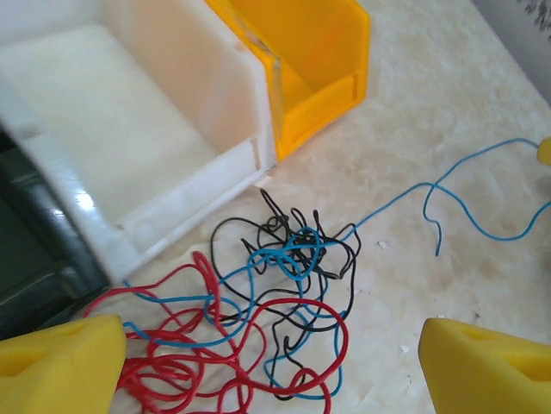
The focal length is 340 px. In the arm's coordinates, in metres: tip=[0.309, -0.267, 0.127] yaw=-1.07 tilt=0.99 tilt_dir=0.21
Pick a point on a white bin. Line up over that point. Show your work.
White bin: at (134, 99)
Going straight down, the gripper lands at: (192, 356)
Gap right in the image: about -0.058 m
Gap up in the image: about 0.161 m
Image right, in the arm's axes = (cos(yaw), sin(yaw)) = (cos(-1.07), sin(-1.07)) = (0.480, -0.877)
Image up, in the arm's axes = (-sin(yaw), cos(yaw)) = (0.877, 0.480)
Move = gap right * image right + gap up * image up = -0.058 * (0.480, -0.877) + 0.161 * (0.877, 0.480) = (0.113, 0.128) m
Target = tip + move = (0.309, -0.267) + (0.113, 0.128) = (0.422, -0.139) m
Length of the move = sqrt(0.113^2 + 0.128^2) = 0.171 m
Lined up already (within 0.02 m)? 0.171 >= 0.02, so no
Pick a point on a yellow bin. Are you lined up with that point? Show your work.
Yellow bin: at (311, 43)
Going straight down, the gripper lands at: (192, 356)
Gap right in the image: about 0.065 m
Gap up in the image: about 0.241 m
Image right, in the arm's axes = (cos(yaw), sin(yaw)) = (cos(-1.07), sin(-1.07)) = (0.480, -0.877)
Image up, in the arm's axes = (-sin(yaw), cos(yaw)) = (0.877, 0.480)
Move = gap right * image right + gap up * image up = 0.065 * (0.480, -0.877) + 0.241 * (0.877, 0.480) = (0.243, 0.059) m
Target = tip + move = (0.309, -0.267) + (0.243, 0.059) = (0.552, -0.208) m
Length of the move = sqrt(0.243^2 + 0.059^2) = 0.250 m
Lined up (within 0.02 m)? 0.250 >= 0.02, so no
